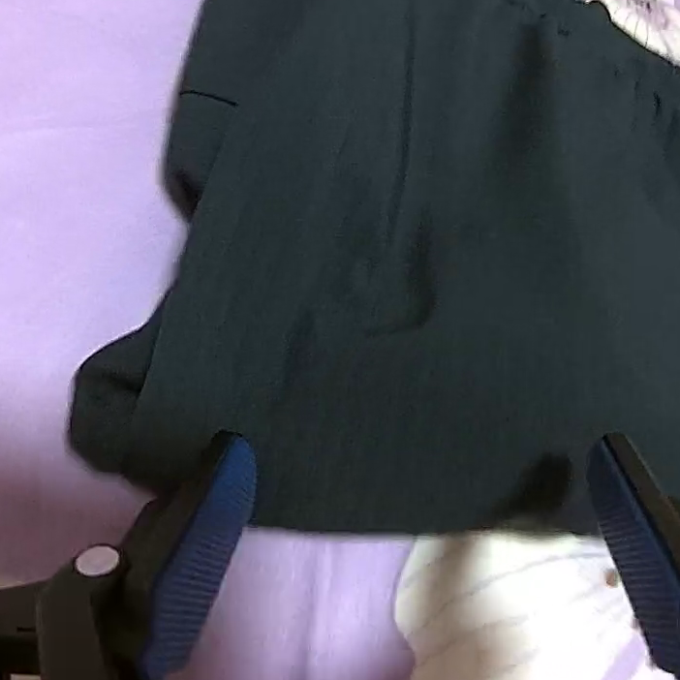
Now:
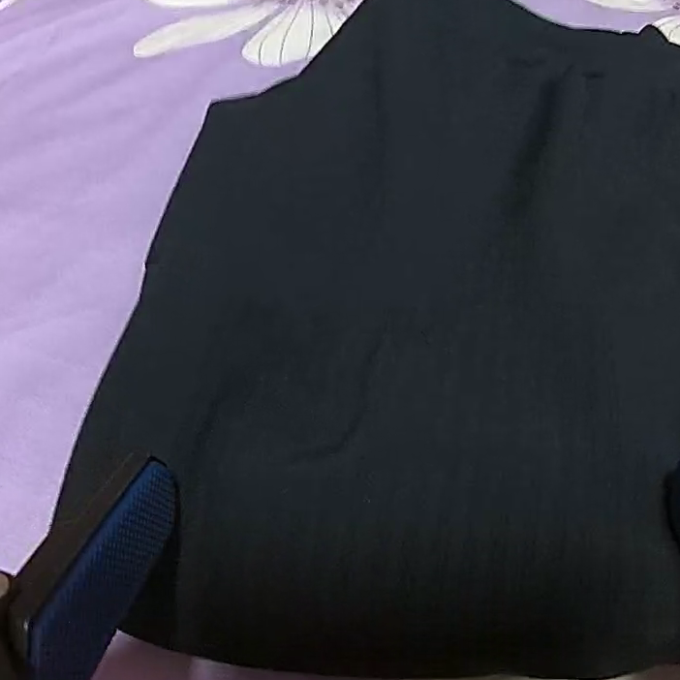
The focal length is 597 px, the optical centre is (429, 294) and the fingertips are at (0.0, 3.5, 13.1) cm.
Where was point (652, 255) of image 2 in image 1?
[616, 210]
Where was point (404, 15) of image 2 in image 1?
out of view
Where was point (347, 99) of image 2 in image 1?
out of view
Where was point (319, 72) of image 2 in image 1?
out of view
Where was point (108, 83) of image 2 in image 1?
out of view
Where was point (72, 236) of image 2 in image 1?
[55, 41]
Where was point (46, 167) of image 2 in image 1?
out of view
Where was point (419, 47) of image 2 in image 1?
out of view
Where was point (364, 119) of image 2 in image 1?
[399, 16]
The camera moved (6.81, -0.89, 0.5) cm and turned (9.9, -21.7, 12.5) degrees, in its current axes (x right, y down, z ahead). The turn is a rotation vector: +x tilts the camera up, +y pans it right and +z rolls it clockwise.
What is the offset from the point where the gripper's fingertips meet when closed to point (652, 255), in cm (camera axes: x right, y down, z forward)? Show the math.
In image 1: (616, 210)
Lens distortion: small
Without the rotation = (616, 210) rotated by (-9.9, 21.7, -12.5) degrees = (888, 233)
Parallax in x = 888 - 652 = 236 px
Pixels from centre = 888 - 429 = 459 px
Depth = (focal length × move right - pixels from centre × move ahead) / parallax = (597 × 6.81 - 459 × 0.5) / 236 = (4065.57 - 229.5) / 236 = 3836.07 / 236 = 16.3 cm
Right of the camera ≈ 6.4 cm
Down from the camera ≈ -1.1 cm
From the fingertips = (right, down, depth) - fingertips = (6.4, -1.1, 16.3) - (0.0, 3.5, 13.1) = (6.4, -4.6, 3.2) cm
Is that point where the fingertips would close? no
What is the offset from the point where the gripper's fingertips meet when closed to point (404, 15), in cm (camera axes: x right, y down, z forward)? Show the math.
In image 1: out of view, so can't triangulate
Depth by eye ≈ 24.7 cm
Right of the camera ≈ -1.1 cm
Down from the camera ≈ -12.5 cm
From the fingertips = (right, down, depth) - fingertips = (-1.1, -12.5, 24.7) - (0.0, 3.5, 13.1) = (-1.1, -16.0, 11.6) cm
Is that point where the fingertips would close? no
